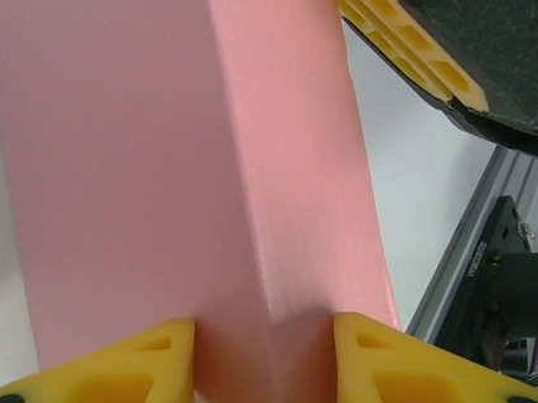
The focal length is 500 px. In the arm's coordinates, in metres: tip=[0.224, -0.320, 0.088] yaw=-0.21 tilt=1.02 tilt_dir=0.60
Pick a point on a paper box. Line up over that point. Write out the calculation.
Paper box: at (150, 111)
Spot straight below the gripper: (270, 344)
Gap right in the image ≈ -0.021 m
Gap up in the image ≈ 0.042 m
Image right, in the arm's axes = (cos(yaw), sin(yaw)) = (cos(-0.21), sin(-0.21)) = (0.978, -0.208)
Image up, in the arm's axes = (-sin(yaw), cos(yaw)) = (0.208, 0.978)
Move = gap right * image right + gap up * image up = -0.021 * (0.978, -0.208) + 0.042 * (0.208, 0.978) = (-0.012, 0.045) m
Target = tip + move = (0.224, -0.320) + (-0.012, 0.045) = (0.212, -0.275) m
Distance to move = sqrt((-0.012)^2 + 0.045^2) = 0.047 m
Lined up before moving (within 0.02 m)? 0.047 >= 0.02, so no
